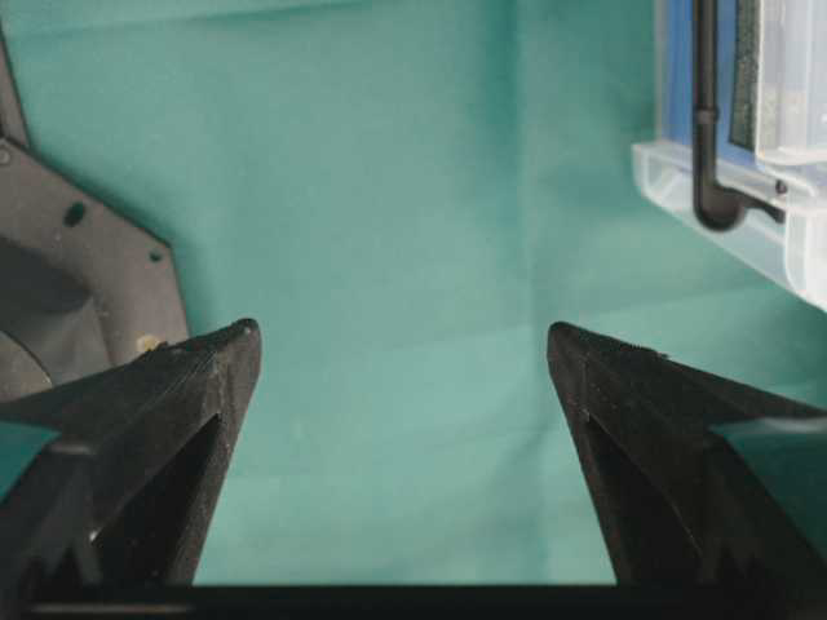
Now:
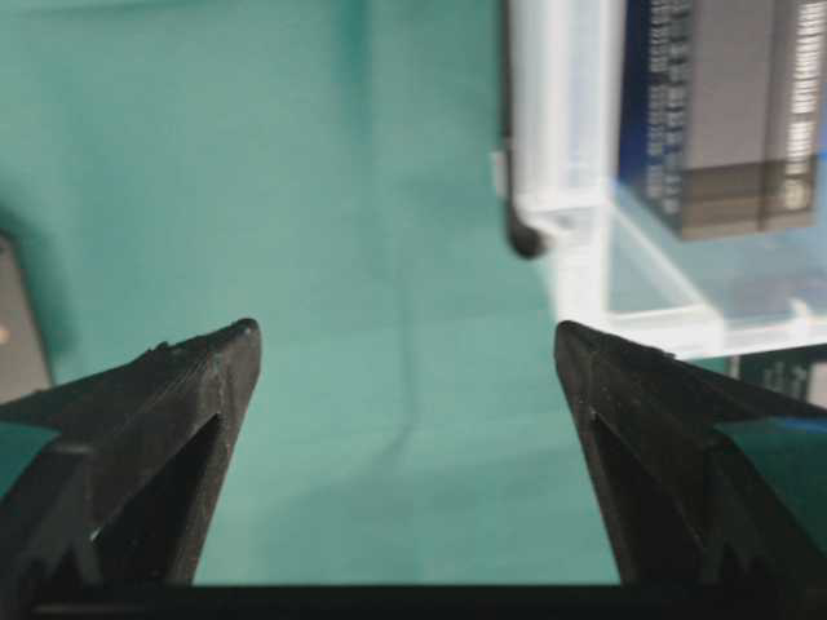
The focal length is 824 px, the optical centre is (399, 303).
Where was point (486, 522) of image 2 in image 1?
hidden
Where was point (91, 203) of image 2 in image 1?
[244, 209]
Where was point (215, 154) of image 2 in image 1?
[367, 156]
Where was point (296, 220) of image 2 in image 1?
[443, 219]
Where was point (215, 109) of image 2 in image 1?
[370, 111]
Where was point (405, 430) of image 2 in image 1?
[538, 429]
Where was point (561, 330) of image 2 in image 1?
on the gripper
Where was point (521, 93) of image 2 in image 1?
[761, 55]
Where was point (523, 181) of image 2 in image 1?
[762, 139]
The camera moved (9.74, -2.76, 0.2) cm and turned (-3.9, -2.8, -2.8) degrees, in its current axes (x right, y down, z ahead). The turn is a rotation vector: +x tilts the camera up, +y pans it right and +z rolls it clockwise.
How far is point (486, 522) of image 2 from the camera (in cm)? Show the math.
Match in image 1: hidden, so can't triangulate
Depth: about 50.5 cm
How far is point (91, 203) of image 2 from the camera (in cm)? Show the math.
Match in image 1: (244, 209)
Lens distortion: small
Corrected for the turn = (244, 209) rotated by (3.9, 2.8, 2.8) degrees = (290, 146)
Shift in x = 290 - 91 = 199 px
Pixels from centre = 290 - 399 = -109 px
Depth = (focal length * move right - pixels from centre * move ahead) / shift = (824 * 9.74 - (-109) * 0.2) / 199 = (8025.76 - (-21.8)) / 199 = 8047.56 / 199 = 40.4 cm
